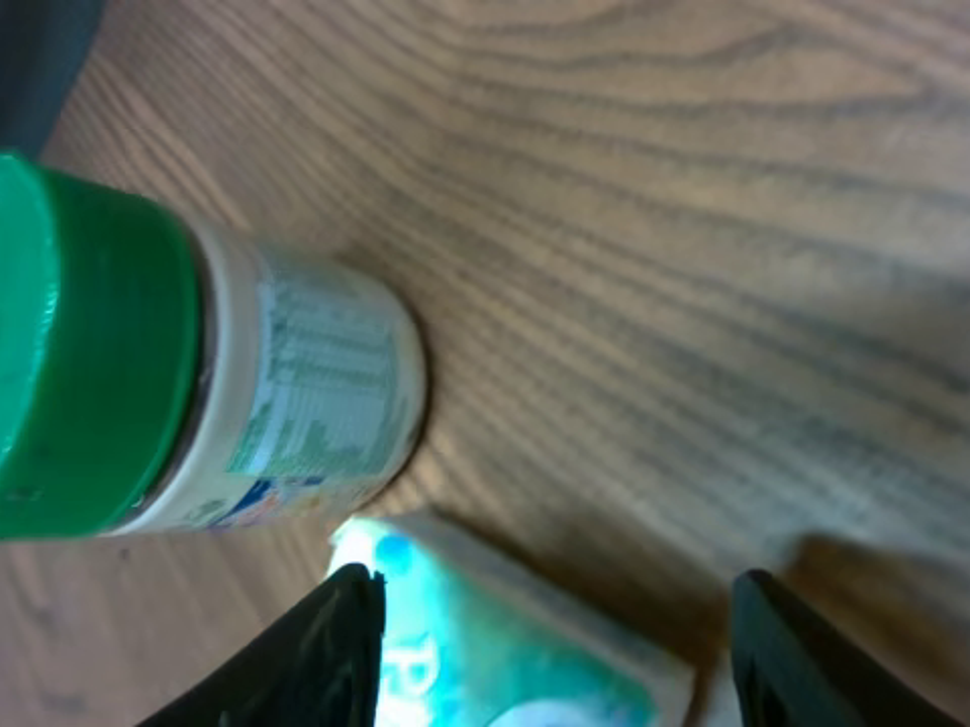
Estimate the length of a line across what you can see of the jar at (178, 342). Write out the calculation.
True size ≈ 5.8 cm
Edge pixels: (178, 215), (178, 528)
Size in pixels = 528 − 215 = 313 px
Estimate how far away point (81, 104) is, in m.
0.29
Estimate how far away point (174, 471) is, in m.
0.11
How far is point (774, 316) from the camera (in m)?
0.13
